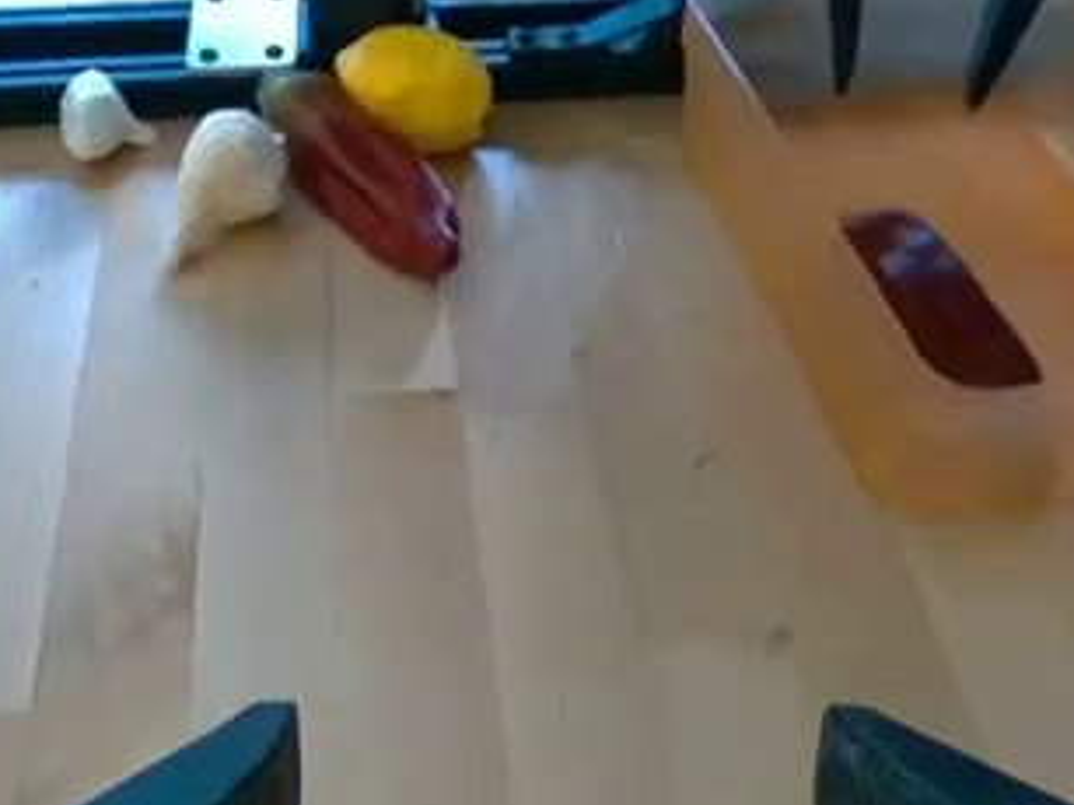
### What would you say the width of the lemon near 407,68 is? Reply in plain English.
Around 0.063 m, I'd say.

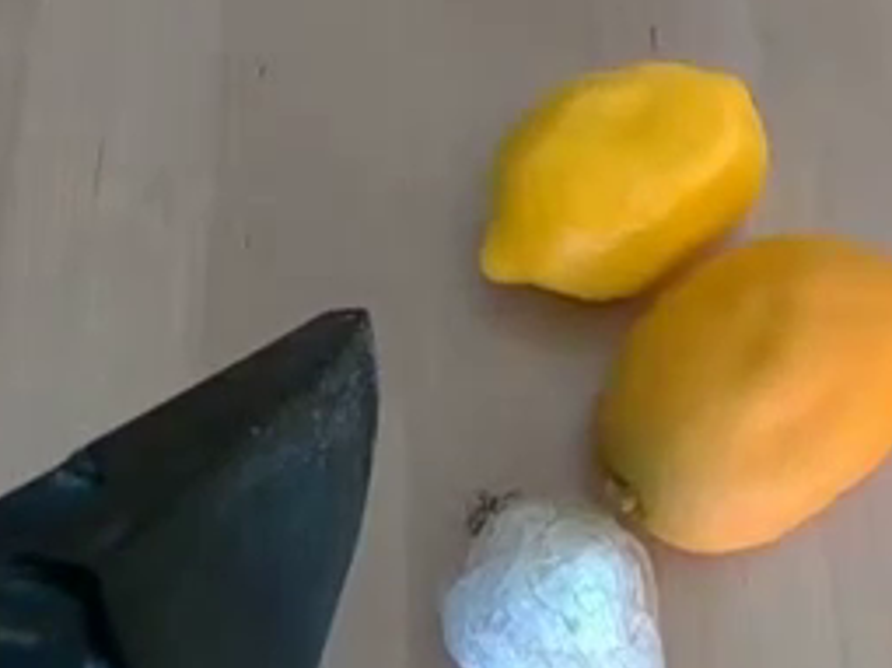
### What would you say the width of the yellow lemon near 631,162 is? Reply in plain English.
Around 0.056 m, I'd say.

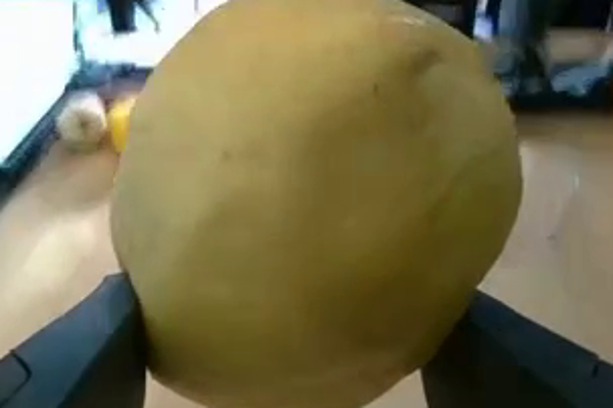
### What would you say the width of the brighter yellow fruit near 318,182 is? Reply in plain English.
Around 0.050 m, I'd say.

